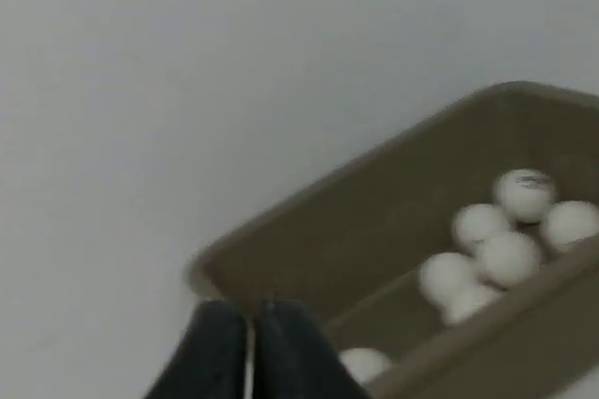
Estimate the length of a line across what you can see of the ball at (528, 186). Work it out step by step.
Real size ≈ 3.8 cm
Endpoints: (509, 214), (540, 171)
Size in the image = √((540 − 509)² + (214 − 171)²) = 53 px
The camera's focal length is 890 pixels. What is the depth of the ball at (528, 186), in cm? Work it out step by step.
Depth = focal length × real size / size in the image = 890 × 3.8 / 53 = 63.8 cm
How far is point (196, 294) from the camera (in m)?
0.624
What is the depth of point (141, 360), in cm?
66.0
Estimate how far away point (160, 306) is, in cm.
65.7
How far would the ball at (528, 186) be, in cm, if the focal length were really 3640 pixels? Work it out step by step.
Depth = focal length × real size / size in the image = 3640 × 3.8 / 53 = 261.0 cm
